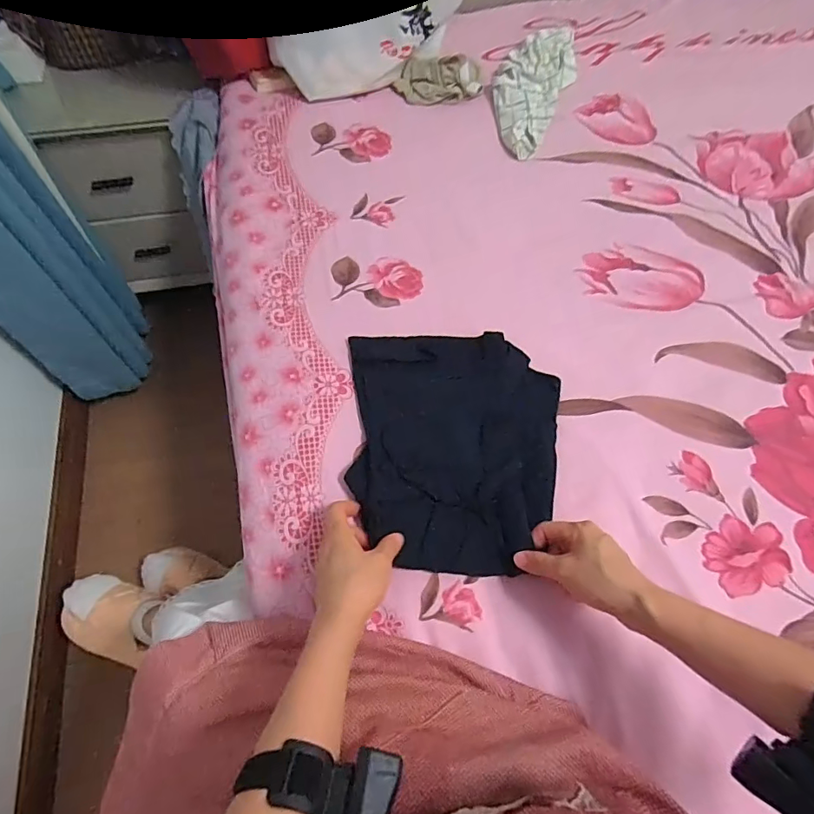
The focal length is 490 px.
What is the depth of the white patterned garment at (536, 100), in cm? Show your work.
Endpoints: (571, 27), (505, 149)
Real size ≈ 24.3 cm
Size in the image = √((571 − 505)² + (149 − 27)²) = 139 px
Depth = focal length × real size / size in the image = 490 × 24.3 / 139 = 85.7 cm
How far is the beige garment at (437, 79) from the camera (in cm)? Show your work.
Endpoints: (392, 85), (482, 82)
Real size ≈ 15.6 cm
Size in the image = √((482 − 392)² + (85 − 82)²) = 90 px
Depth = focal length × real size / size in the image = 490 × 15.6 / 90 = 84.9 cm
